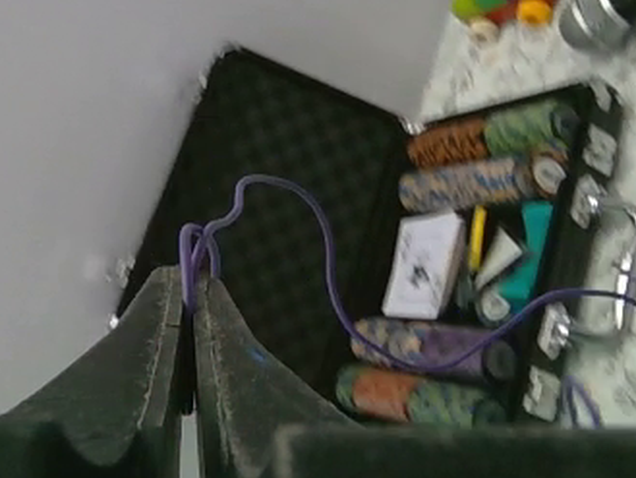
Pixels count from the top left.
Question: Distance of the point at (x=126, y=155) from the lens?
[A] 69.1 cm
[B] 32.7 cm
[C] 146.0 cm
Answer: [A]

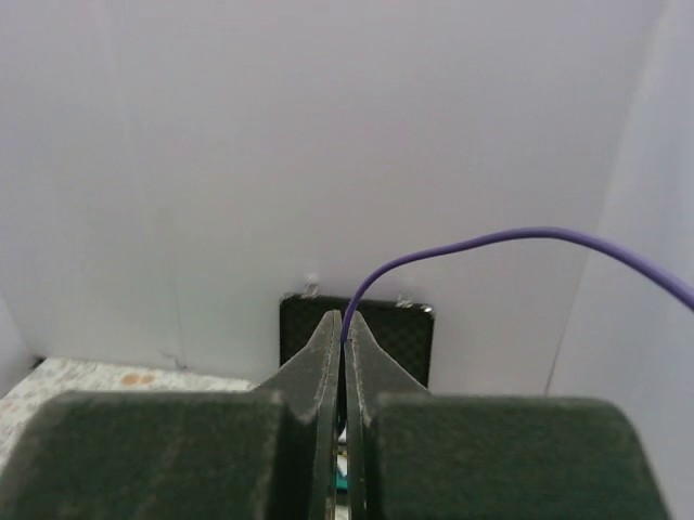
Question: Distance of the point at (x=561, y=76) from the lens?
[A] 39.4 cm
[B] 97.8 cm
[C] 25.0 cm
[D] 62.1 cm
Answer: [D]

